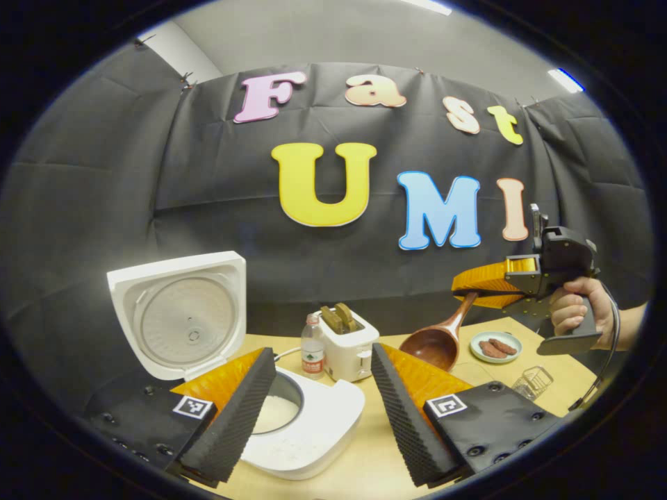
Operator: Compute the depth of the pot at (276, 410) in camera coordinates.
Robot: Close to 35.7 cm.
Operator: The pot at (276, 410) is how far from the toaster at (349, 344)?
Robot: The distance is about 26.8 cm.
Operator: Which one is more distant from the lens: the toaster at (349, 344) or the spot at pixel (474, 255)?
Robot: That's the spot at pixel (474, 255).
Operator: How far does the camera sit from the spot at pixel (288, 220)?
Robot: Looks like 74.5 cm.
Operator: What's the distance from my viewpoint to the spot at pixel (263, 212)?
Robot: 73.3 cm or so.
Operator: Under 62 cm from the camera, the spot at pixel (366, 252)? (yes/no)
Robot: No.
